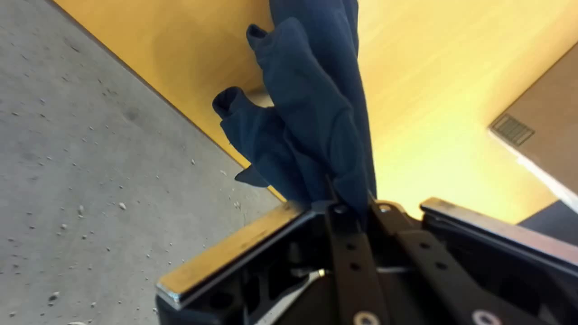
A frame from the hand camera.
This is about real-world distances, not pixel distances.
Measured point to point, the spot at (29,218) and the spot at (465,15) are 25.3 inches apart.
The distance from the camera to the spot at (29,60) is 13.3 inches.
Depth-wise, of the spot at (29,218) and the spot at (558,181), the nearer is the spot at (29,218).
From where the picture was taken, the spot at (465,15) is about 21.7 inches away.
